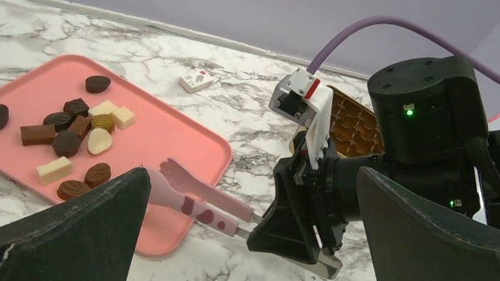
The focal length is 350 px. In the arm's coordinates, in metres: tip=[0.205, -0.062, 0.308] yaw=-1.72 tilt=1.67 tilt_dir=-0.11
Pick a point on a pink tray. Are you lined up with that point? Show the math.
Pink tray: pixel (166, 135)
Spot straight below the gripper: below the image
Gap right in the image ≈ -0.032 m
Gap up in the image ≈ 0.281 m
Image right, in the arm's axes = (cos(yaw), sin(yaw)) = (cos(-1.72), sin(-1.72)) = (-0.149, -0.989)
Image up, in the arm's axes = (-sin(yaw), cos(yaw)) = (0.989, -0.149)
Move = gap right × image right + gap up × image up = -0.032 × (-0.149, -0.989) + 0.281 × (0.989, -0.149) = (0.283, -0.010) m
New position = tip + move = (0.205, -0.062) + (0.283, -0.010) = (0.488, -0.072) m
Length of the move = √(0.283² + (-0.010)²) = 0.283 m
Lined up (within 0.02 m)? 0.283 ≥ 0.02, so no
